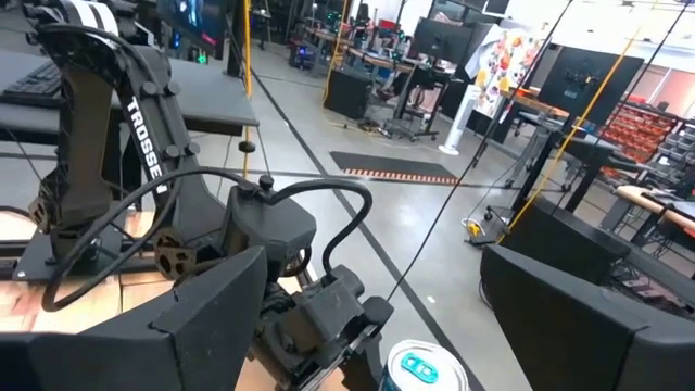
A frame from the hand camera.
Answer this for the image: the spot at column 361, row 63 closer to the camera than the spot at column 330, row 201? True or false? False.
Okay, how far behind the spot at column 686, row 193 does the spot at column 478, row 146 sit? About 2.90 meters.
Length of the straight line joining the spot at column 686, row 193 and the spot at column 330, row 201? About 2.24 meters.
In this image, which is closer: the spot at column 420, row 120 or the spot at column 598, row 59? The spot at column 598, row 59.
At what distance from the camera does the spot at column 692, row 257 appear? About 2.99 meters.
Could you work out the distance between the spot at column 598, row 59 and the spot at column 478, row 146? About 2.90 meters.
